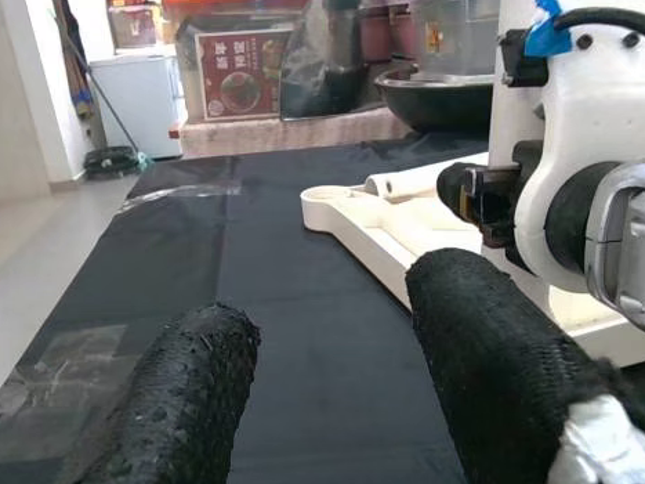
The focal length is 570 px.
> Depth estimate for the spot at pixel (332,22), please.
A) 59.5 cm B) 117.4 cm
B)
> Is it the case that the spot at pixel (361,450) is closer to the camera than the spot at pixel (337,163)?
A) No B) Yes
B)
> Find the distance between the spot at pixel (174,4) and the camera.
A) 342.3 cm B) 197.1 cm C) 113.5 cm D) 594.5 cm
C)
> Tell me the distance from the camera to the spot at pixel (435,475).
A) 15.8 cm B) 5.8 cm C) 25.9 cm D) 9.6 cm
C)
> Say the depth of the spot at pixel (547,238).
A) 13.2 cm B) 21.9 cm
B)
